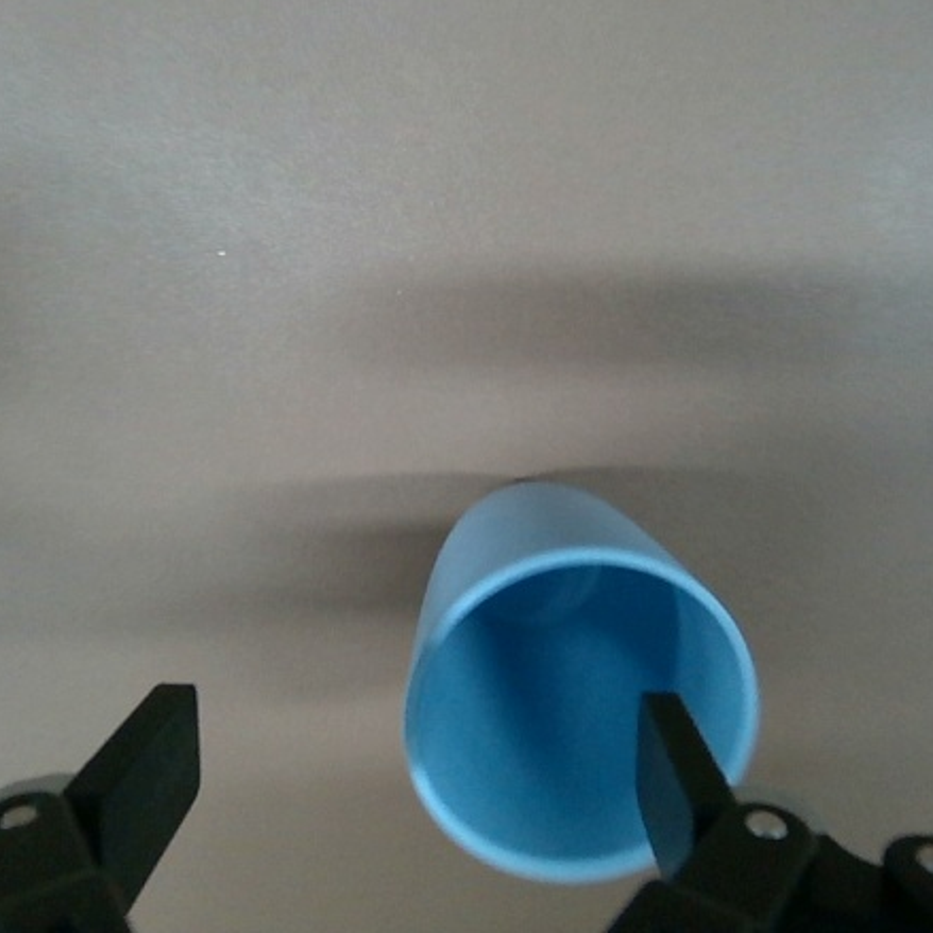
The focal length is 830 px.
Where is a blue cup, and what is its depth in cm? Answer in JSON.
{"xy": [560, 615], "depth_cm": 28.2}
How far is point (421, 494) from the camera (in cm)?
27.9
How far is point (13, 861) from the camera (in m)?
0.10
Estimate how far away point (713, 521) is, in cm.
28.6
